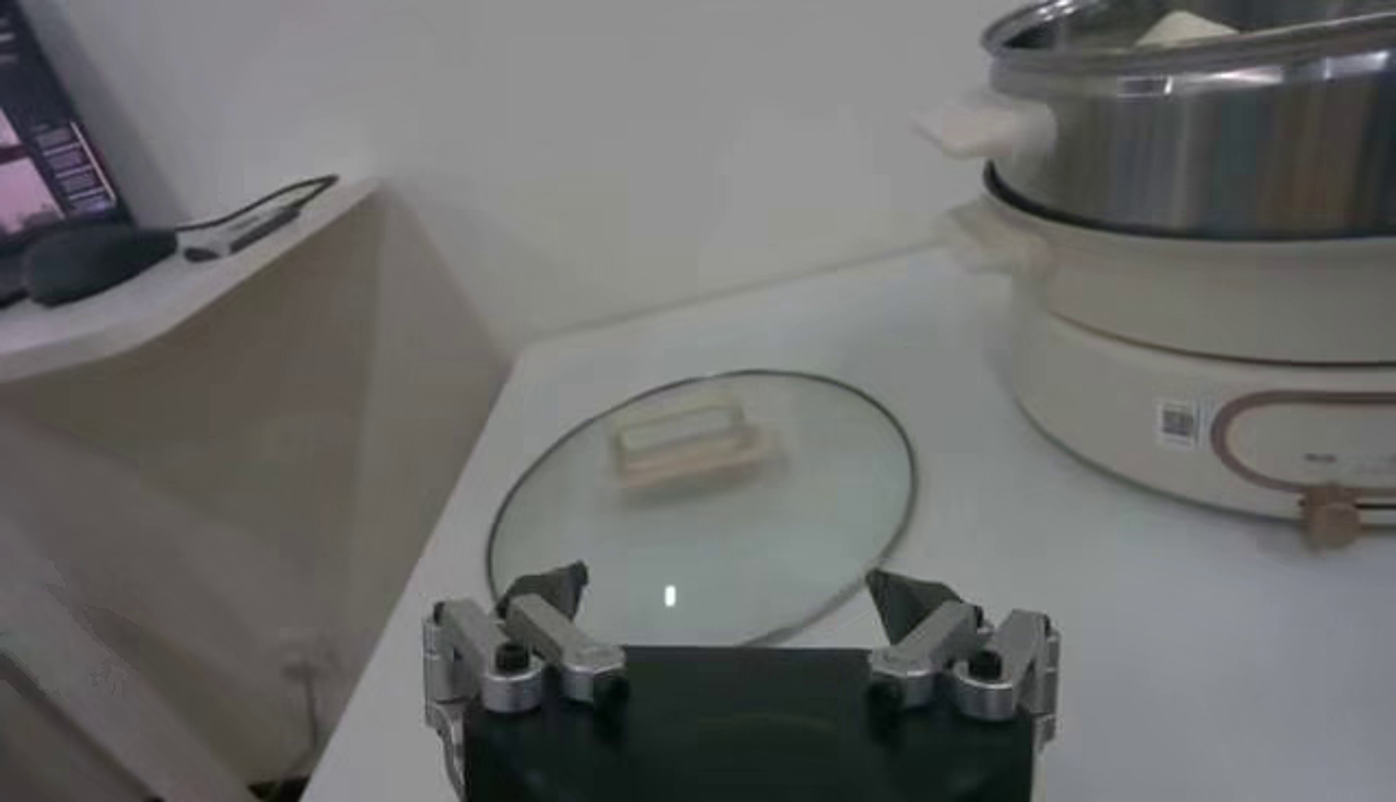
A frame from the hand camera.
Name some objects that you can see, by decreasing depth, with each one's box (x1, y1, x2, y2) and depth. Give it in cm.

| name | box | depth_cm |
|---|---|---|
| black computer mouse | [24, 224, 177, 307] | 48.7 |
| glass pot lid | [489, 370, 918, 645] | 44.8 |
| white electric cooker | [923, 0, 1396, 547] | 28.2 |
| stainless steel steamer pot | [925, 0, 1396, 240] | 24.9 |

